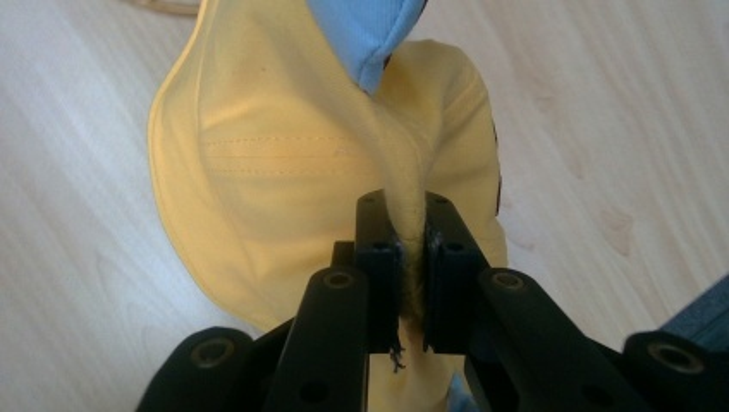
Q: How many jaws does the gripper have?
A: The gripper has two jaws.
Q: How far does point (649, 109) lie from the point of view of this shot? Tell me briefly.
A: Measured from the camera, point (649, 109) is 26.9 cm away.
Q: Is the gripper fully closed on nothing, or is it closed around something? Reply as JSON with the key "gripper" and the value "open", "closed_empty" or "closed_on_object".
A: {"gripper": "closed_on_object"}
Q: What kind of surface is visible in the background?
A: It is a pale surface with a wood-grain look.
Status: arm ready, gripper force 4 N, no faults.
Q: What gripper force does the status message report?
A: The reported gripper force is 4 N.
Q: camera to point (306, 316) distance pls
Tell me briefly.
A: From the viewpoint of this photo, point (306, 316) is 6.3 cm away.
